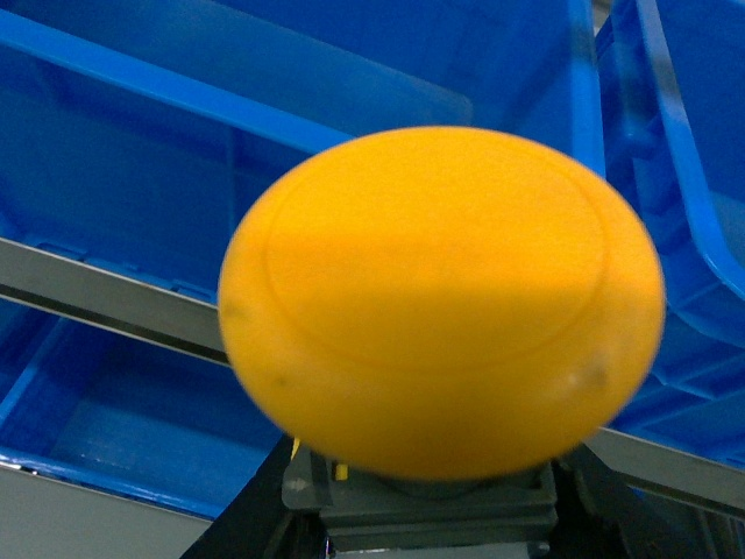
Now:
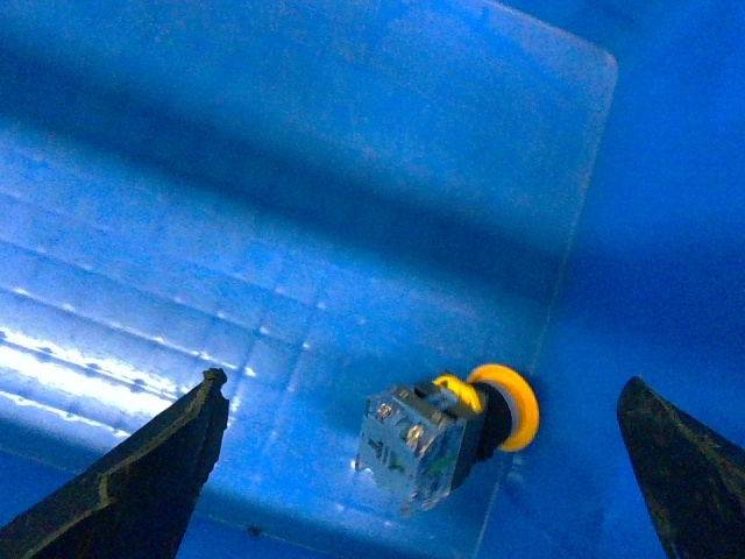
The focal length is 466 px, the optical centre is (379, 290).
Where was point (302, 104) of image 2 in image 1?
[300, 104]
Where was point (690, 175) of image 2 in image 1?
[505, 101]
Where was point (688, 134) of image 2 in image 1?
[502, 93]
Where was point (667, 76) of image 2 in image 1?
[492, 87]
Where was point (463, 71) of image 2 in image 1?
[389, 98]
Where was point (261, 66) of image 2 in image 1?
[276, 86]
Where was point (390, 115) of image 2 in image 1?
[351, 113]
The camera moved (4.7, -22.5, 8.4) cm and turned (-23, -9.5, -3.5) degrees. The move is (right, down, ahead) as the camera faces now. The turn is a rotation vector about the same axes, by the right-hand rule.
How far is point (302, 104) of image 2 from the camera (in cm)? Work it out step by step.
In image 1: (300, 104)
Lens distortion: small
Corrected for the turn = (300, 104) rotated by (23, 9.5, 3.5) degrees = (389, -170)
Parallax in y = -170 - 104 = -274 px
Pixels from centre = -170 - 290 = -460 px
Depth = (focal length · move down - pixels from centre · move ahead) / parallax = (466 · (-22.5) - (-460) · 8.4) / (-274) = (-10485 - (-3864)) / (-274) = -6621 / (-274) = 24.2 cm
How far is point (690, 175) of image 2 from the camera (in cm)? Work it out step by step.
In image 1: (505, 101)
Lens distortion: small
Corrected for the turn = (505, 101) rotated by (23, 9.5, 3.5) degrees = (675, -192)
Parallax in y = -192 - 175 = -367 px
Pixels from centre = -192 - 290 = -482 px
Depth = (focal length · move down - pixels from centre · move ahead) / parallax = (466 · (-22.5) - (-482) · 8.4) / (-367) = (-10485 - (-4048.8)) / (-367) = -6436.2 / (-367) = 17.5 cm
